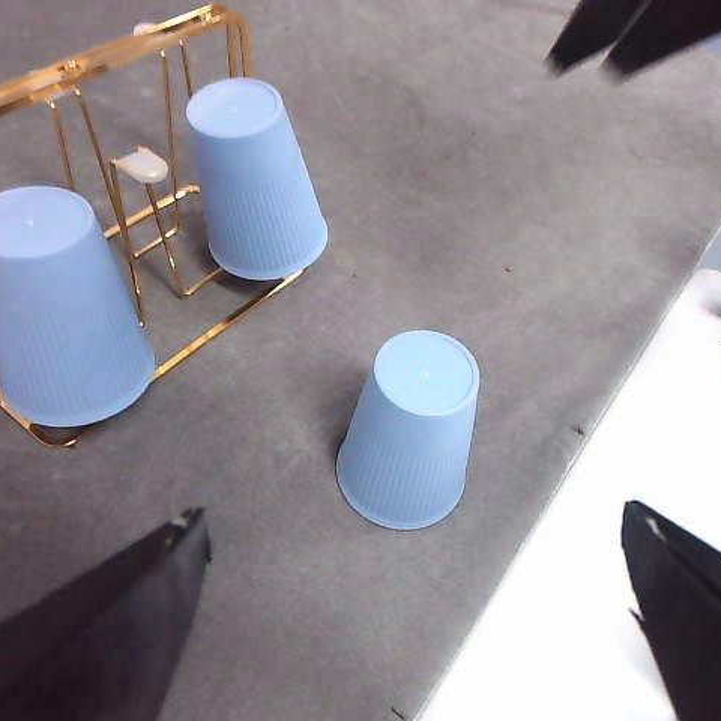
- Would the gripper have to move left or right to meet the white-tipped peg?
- Left
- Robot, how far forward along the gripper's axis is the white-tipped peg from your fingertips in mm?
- 274 millimeters
